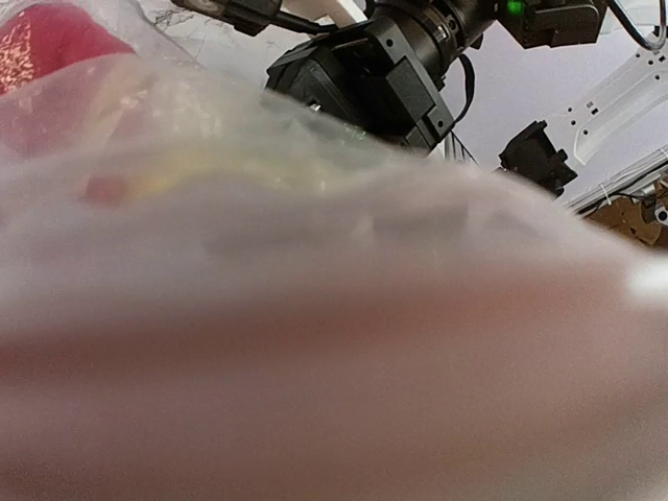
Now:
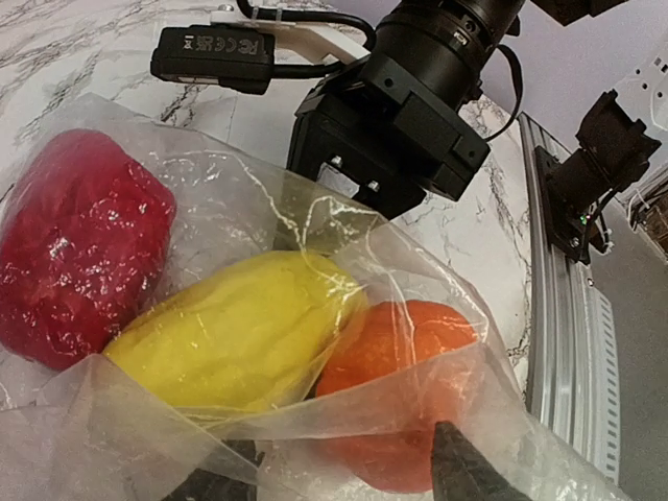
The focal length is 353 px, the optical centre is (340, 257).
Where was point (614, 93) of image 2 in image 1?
[544, 123]
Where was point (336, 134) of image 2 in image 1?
[322, 81]
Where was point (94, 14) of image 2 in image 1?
out of view
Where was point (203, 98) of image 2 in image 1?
[172, 32]
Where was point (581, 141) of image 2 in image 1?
[503, 160]
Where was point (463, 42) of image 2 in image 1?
[444, 36]
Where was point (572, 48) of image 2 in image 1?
[507, 85]
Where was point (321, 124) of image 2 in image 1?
[313, 68]
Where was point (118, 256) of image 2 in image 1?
moved
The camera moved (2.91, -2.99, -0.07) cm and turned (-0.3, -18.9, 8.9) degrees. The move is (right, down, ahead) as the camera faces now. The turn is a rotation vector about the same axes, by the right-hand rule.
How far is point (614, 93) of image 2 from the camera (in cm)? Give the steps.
Match in image 1: (544, 123)
Lens distortion: too large to triangulate
Depth ≈ 26.4 cm
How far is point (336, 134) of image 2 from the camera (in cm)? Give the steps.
Match in image 1: (322, 81)
Lens distortion: too large to triangulate
Depth ≈ 14.1 cm
